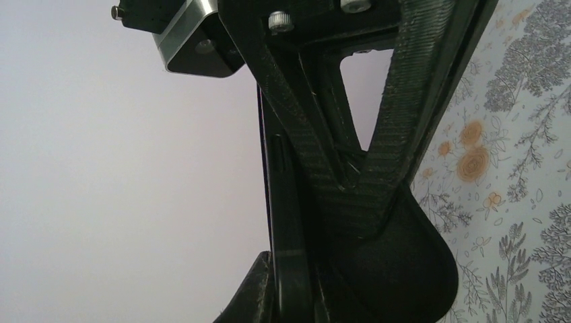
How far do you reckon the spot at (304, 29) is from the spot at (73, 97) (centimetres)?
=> 41.2 centimetres.
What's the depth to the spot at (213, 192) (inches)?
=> 15.8 inches.
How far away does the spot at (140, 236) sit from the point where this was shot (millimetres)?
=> 371 millimetres.
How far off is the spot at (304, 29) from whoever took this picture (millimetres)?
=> 80 millimetres.
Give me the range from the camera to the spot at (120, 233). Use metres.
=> 0.366 metres.
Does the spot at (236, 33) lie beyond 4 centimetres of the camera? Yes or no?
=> Yes.
